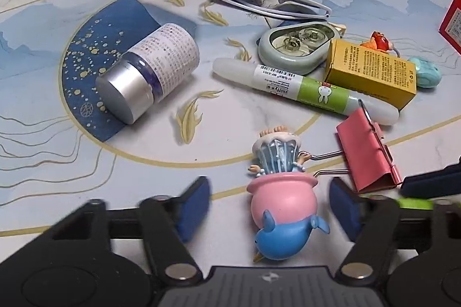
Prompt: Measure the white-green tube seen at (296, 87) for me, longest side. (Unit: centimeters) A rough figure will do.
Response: 15 cm.

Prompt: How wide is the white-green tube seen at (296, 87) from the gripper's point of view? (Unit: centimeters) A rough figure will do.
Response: 2 cm.

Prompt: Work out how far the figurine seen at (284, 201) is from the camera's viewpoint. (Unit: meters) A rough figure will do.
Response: 0.13 m.

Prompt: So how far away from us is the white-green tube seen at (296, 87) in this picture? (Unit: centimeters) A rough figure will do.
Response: 22 cm.

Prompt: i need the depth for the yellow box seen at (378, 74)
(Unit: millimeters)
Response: 217 mm.

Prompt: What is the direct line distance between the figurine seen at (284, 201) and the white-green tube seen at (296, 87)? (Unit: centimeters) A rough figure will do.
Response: 10 cm.

